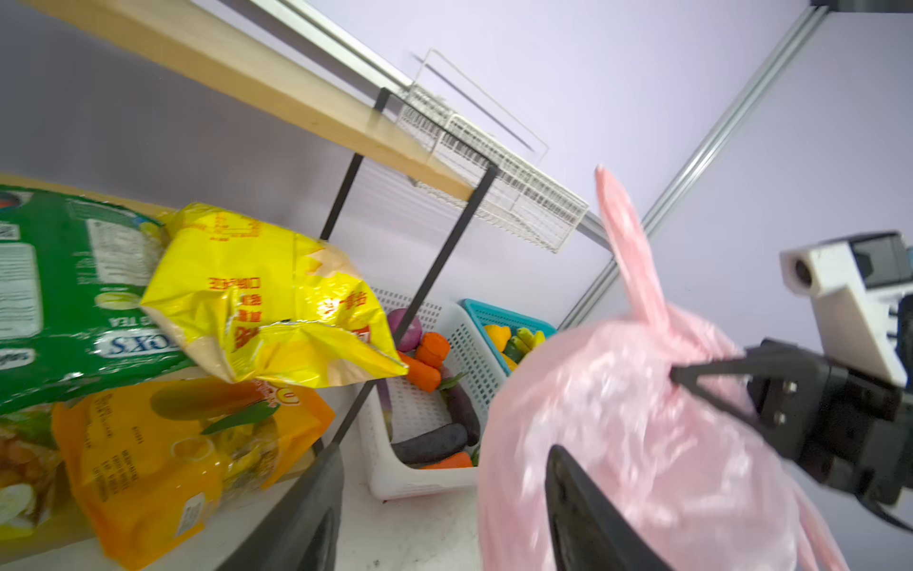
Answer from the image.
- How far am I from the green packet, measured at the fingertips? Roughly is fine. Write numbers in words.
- twenty-two centimetres
